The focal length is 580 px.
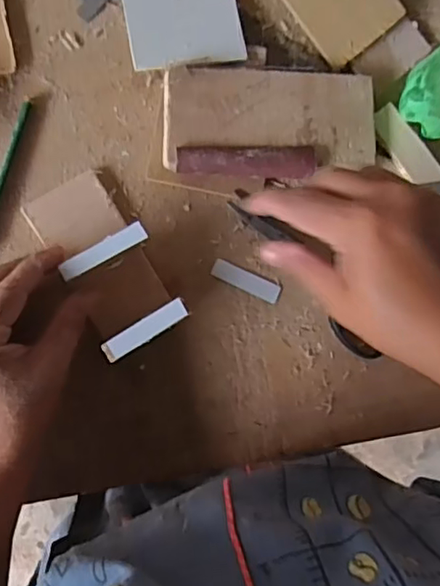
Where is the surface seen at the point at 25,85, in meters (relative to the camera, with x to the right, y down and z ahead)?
(-0.138, -0.147, 0.406)

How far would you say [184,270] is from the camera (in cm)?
41.3

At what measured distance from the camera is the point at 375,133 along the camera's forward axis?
0.434 meters

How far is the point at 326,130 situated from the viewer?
423 millimetres

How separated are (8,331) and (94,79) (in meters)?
0.198

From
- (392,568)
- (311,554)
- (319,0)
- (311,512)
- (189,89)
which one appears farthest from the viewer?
(319,0)

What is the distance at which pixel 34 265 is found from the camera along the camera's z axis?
344mm

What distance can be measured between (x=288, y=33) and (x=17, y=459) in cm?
35.5

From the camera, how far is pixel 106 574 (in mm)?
272

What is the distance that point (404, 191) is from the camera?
287mm

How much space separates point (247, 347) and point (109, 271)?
0.111 m

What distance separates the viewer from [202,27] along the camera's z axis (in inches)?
16.60

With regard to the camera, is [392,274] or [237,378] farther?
[237,378]

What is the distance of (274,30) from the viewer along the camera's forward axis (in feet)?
1.449

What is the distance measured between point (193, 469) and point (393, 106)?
0.302 meters

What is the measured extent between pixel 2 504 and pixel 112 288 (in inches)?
6.00

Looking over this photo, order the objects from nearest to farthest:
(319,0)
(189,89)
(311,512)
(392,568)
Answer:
1. (392,568)
2. (311,512)
3. (189,89)
4. (319,0)

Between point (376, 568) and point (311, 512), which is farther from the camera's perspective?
point (311, 512)

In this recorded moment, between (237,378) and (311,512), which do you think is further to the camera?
(237,378)

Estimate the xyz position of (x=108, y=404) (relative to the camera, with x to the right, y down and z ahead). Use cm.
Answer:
(-7.7, 7.7, 39.5)

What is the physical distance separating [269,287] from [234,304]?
28 mm

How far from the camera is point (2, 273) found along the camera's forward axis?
0.346 m

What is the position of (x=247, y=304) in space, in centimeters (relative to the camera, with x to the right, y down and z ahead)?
(2.0, 0.9, 42.0)
